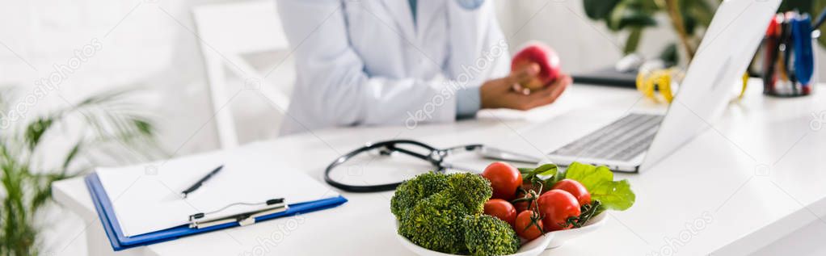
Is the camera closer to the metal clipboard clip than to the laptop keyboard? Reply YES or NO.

YES

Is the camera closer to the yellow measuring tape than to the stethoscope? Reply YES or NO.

NO

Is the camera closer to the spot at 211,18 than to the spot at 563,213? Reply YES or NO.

NO

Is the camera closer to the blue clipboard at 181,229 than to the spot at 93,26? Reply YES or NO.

YES

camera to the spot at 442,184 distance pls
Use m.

1.1

